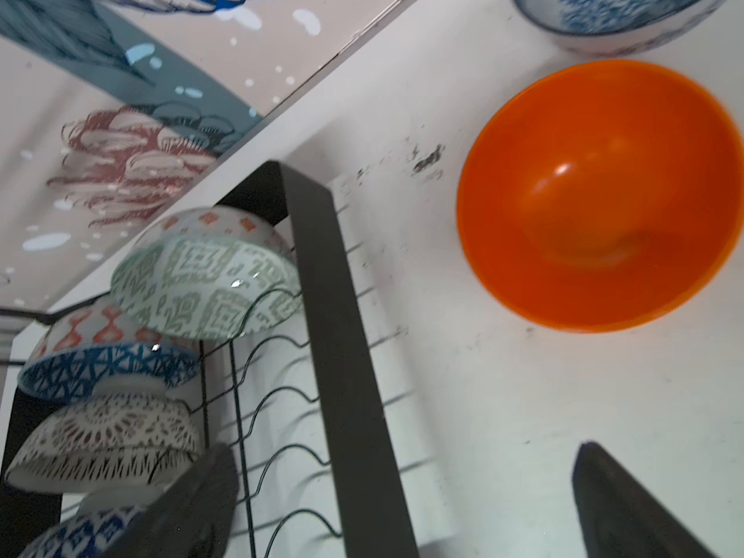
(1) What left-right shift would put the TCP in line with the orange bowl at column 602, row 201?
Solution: Right: 99 mm.
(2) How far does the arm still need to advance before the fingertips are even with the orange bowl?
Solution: Approx. 127 mm.
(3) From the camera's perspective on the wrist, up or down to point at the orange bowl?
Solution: Up.
